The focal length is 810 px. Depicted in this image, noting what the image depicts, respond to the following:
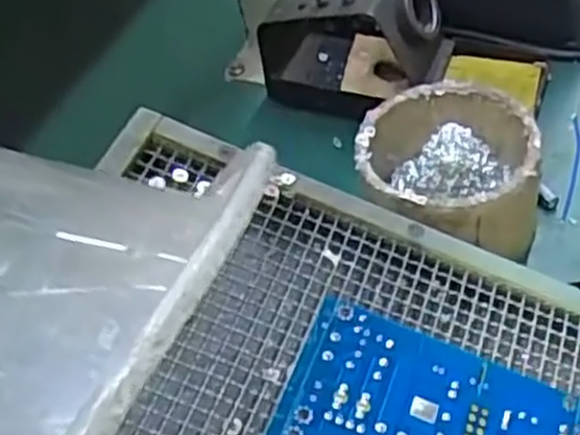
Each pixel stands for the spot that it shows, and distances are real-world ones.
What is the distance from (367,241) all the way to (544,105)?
198 mm

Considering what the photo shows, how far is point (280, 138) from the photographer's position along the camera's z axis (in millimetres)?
489

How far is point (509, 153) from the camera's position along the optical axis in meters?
0.413

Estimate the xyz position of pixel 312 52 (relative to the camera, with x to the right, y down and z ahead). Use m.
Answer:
(0.015, -0.105, 0.519)

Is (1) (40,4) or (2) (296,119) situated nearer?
(2) (296,119)

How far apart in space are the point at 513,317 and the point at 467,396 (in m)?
0.059

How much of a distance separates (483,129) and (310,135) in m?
0.112

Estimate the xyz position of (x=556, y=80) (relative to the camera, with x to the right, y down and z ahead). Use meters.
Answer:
(0.165, -0.085, 0.486)

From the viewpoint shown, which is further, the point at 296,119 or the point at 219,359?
the point at 296,119

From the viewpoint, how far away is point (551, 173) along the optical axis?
428 millimetres

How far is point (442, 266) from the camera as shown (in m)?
0.330

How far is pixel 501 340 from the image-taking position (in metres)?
0.313

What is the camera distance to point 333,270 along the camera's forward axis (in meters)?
0.321

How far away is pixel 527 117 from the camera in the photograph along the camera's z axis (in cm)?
38.3

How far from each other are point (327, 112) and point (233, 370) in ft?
0.769

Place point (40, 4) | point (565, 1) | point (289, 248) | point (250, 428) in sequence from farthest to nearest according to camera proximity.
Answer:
point (40, 4) → point (565, 1) → point (289, 248) → point (250, 428)

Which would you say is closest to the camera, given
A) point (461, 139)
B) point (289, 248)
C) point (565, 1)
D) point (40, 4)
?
point (289, 248)

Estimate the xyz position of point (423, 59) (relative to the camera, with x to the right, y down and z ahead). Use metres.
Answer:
(0.076, -0.090, 0.455)

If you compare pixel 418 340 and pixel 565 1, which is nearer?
pixel 418 340

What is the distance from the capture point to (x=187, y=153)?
339 millimetres

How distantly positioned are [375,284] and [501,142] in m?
0.137

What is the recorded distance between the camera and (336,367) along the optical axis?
0.897ft

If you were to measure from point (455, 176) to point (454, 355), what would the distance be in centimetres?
12.7
